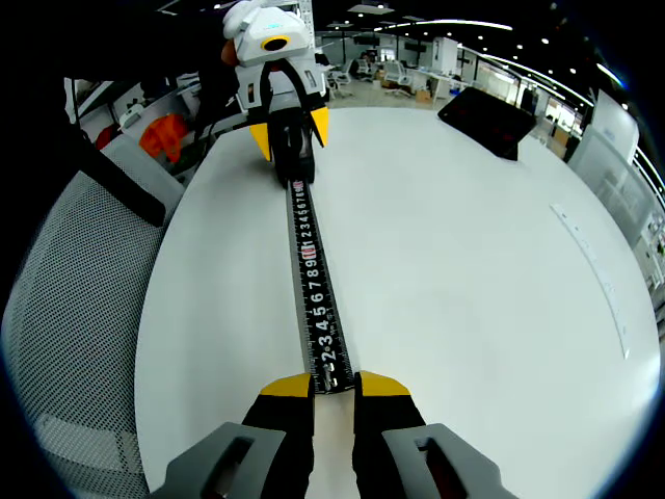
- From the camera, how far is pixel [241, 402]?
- I'd say 0.113 metres.
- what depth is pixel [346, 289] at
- Looks like 0.157 metres.
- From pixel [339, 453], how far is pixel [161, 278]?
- Best guess: 0.218 metres.
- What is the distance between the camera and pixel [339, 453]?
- 0.094 metres from the camera.
